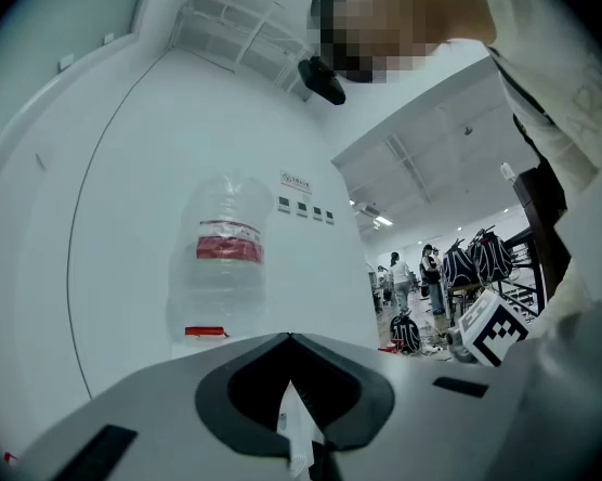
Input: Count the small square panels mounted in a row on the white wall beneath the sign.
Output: Four panels.
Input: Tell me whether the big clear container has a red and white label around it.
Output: Yes, a red and white label wraps around the clear container.
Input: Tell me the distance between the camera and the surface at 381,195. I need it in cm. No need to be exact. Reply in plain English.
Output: The surface at 381,195 has a depth from the camera of 481 centimeters.
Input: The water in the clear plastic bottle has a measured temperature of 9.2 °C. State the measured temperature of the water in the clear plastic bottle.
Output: The water's measured temperature is 9.2 °C.
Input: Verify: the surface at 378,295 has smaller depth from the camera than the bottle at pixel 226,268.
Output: nope
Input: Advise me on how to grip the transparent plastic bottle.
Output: Grip it gently but securely around its body, since the thin plastic could dent or crumple if squeezed too hard.
